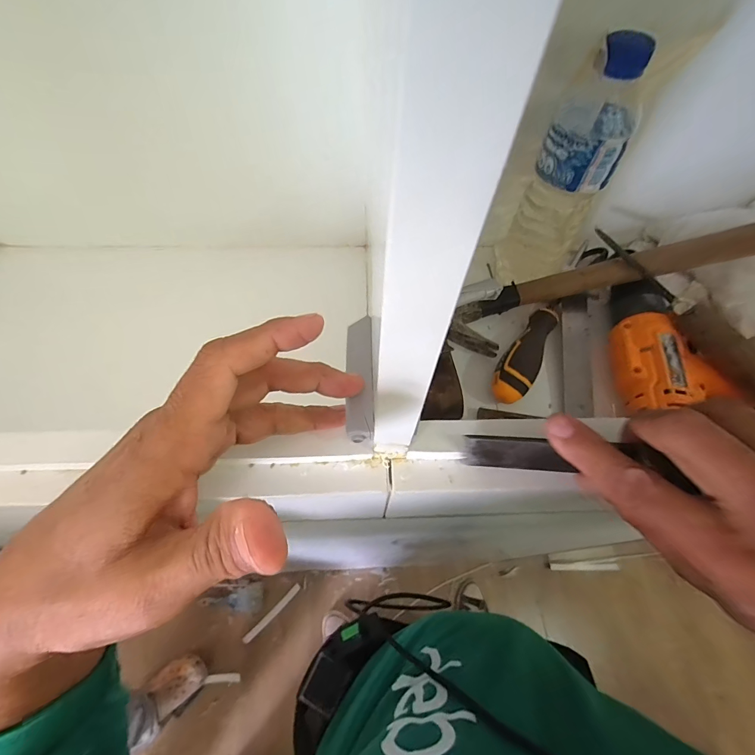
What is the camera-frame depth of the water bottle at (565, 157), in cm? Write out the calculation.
Opposite edges: (638, 30), (514, 282)
True size parallel to the image plane ~ 24.5 cm
Size in pixels = sqrt((638 - 514)**2 + (282 - 30)**2) = 281 px
Focal length ~ 370 px
Depth = focal length * true size / size in pixels = 370 * 24.5 / 281 = 32.3 cm
